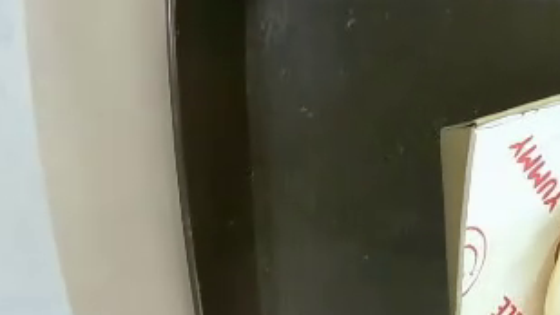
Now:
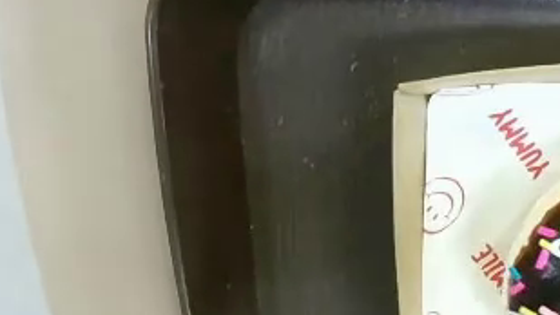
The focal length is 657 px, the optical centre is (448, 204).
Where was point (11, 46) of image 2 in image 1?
[36, 2]
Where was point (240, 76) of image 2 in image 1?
[246, 31]
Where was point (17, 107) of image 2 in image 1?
[37, 60]
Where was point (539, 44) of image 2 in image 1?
[518, 6]
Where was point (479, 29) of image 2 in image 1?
out of view
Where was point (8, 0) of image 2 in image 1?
out of view
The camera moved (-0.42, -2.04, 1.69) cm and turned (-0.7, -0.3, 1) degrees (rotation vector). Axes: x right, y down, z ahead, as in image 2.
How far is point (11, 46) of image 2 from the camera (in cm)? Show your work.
Same point in image 1: (36, 2)
Lens distortion: too large to triangulate
Estimated depth ≈ 18.2 cm
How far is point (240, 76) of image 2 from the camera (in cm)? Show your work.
Same point in image 1: (246, 31)
Lens distortion: too large to triangulate
Estimated depth ≈ 18.8 cm
